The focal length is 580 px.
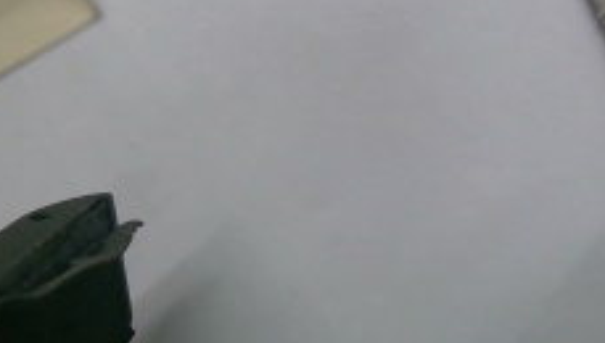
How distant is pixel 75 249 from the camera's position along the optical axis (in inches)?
3.21

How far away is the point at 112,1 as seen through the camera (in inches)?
5.80

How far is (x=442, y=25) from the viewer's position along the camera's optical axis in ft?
0.423

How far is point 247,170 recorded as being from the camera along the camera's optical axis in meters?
0.122

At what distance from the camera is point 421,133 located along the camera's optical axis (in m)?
0.119

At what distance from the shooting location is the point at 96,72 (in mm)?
139

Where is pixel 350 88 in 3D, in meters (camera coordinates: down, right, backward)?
(-0.018, 0.011, -0.126)

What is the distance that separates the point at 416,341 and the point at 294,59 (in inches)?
2.65

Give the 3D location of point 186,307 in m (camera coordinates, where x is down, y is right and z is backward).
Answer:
(0.027, -0.022, -0.113)

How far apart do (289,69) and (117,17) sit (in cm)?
4.5

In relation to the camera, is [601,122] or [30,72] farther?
[30,72]

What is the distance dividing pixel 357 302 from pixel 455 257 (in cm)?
2.1

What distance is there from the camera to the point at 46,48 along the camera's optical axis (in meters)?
0.143

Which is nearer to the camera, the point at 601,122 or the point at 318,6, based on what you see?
the point at 601,122

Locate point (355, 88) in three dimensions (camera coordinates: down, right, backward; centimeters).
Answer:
(-1.8, 1.2, -12.6)

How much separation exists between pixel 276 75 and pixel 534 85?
0.056 m

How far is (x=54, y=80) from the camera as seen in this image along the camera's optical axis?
140mm

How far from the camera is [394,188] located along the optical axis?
115 mm

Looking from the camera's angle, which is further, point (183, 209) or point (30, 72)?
point (30, 72)

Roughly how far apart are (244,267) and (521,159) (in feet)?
0.196
